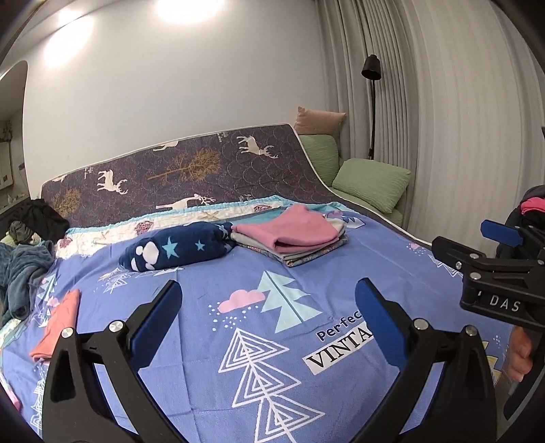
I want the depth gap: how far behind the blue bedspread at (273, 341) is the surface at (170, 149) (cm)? Just about 89.7 cm.
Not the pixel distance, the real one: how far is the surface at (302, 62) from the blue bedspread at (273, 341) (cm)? Roughly 193.5 cm.
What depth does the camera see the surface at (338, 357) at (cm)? About 24.4 cm from the camera.
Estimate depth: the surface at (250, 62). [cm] Its depth is about 127.4 cm.
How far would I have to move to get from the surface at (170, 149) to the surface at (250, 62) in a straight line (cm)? Approximately 91.0 cm.
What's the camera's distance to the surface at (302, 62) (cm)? 141.4 cm or so.
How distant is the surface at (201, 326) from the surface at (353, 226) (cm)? Roughly 57.1 cm in a straight line.
